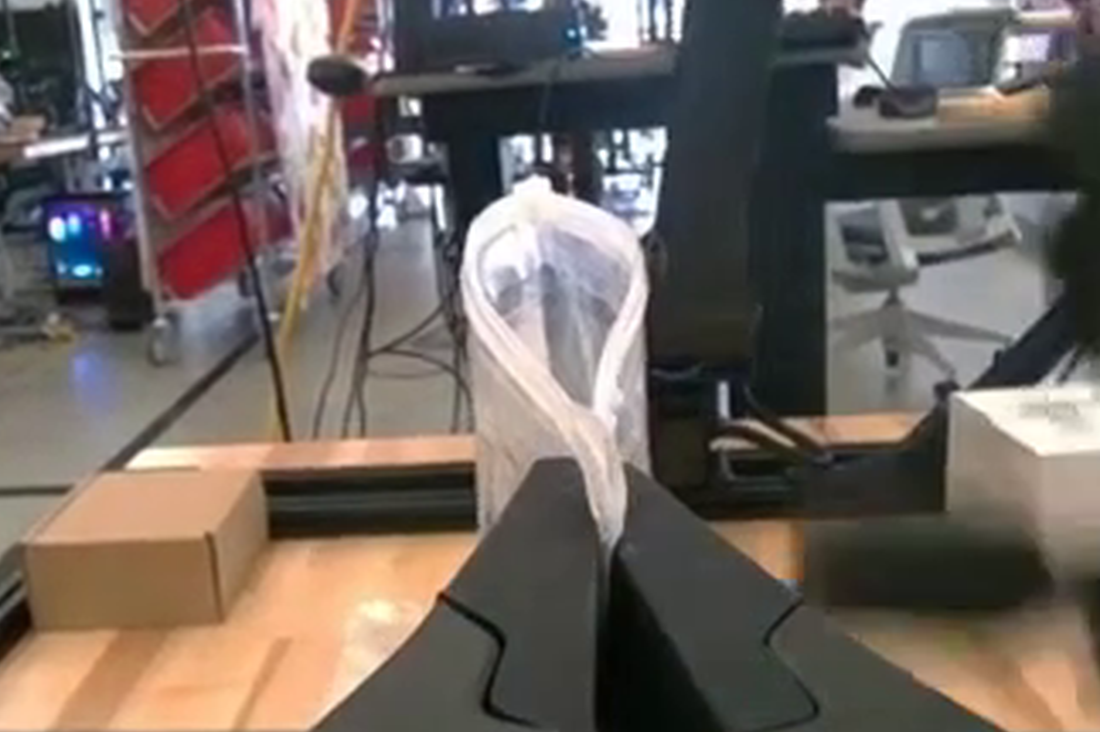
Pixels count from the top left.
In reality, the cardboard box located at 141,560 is 12.5 cm wide.
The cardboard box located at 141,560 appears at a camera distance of 58.0 cm.
